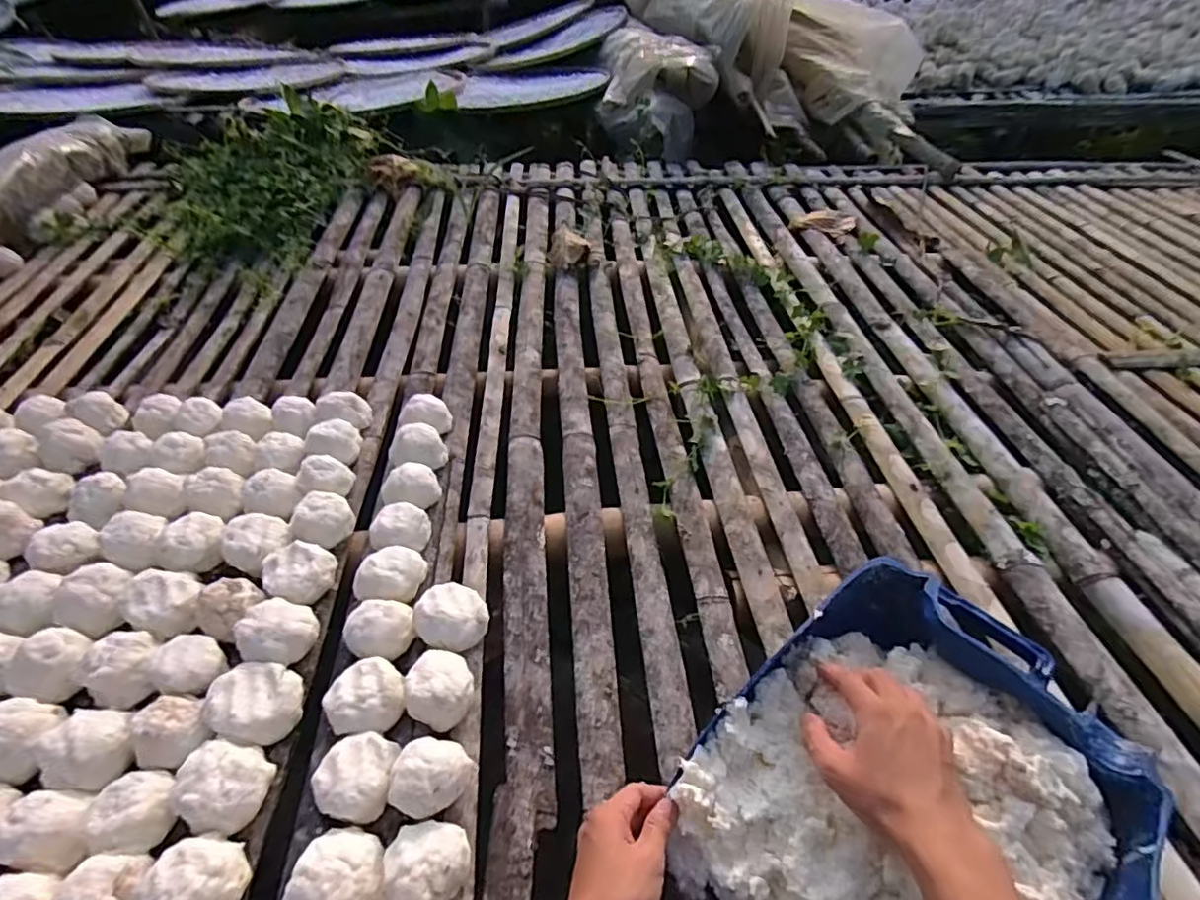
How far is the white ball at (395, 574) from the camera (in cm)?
72.6
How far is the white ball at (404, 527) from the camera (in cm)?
77.7
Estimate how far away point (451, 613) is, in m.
0.66
